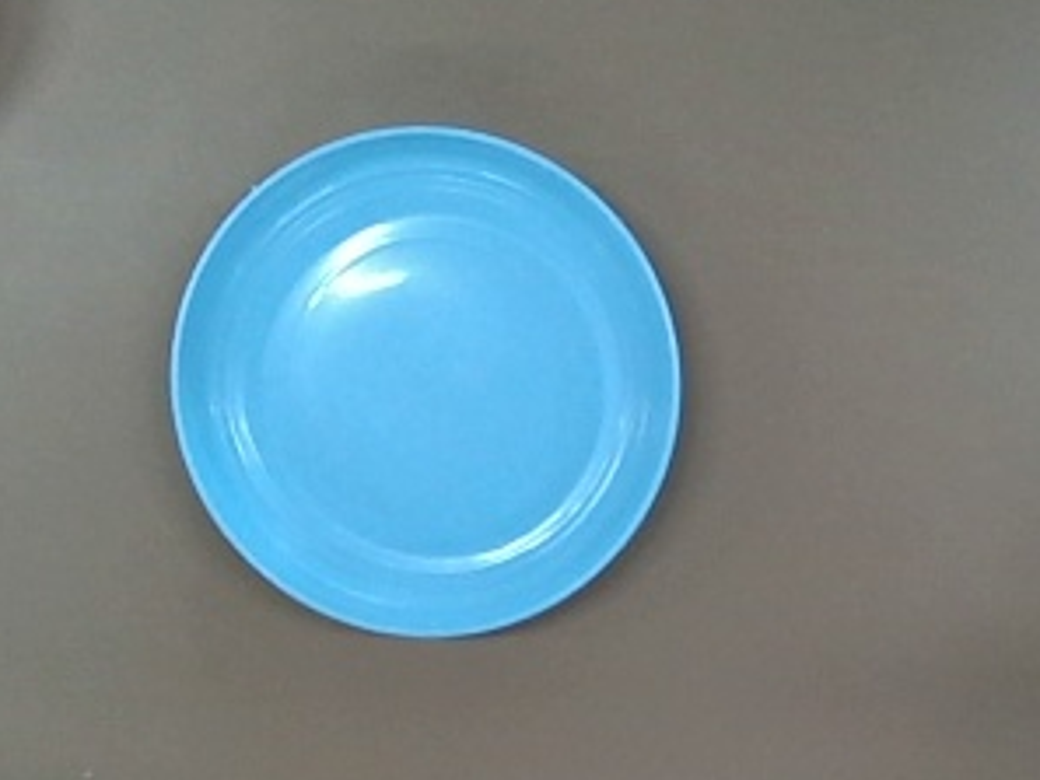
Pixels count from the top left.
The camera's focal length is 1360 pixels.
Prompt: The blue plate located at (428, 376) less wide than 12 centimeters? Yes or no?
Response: No

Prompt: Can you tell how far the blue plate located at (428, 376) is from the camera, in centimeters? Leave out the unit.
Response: 54.9

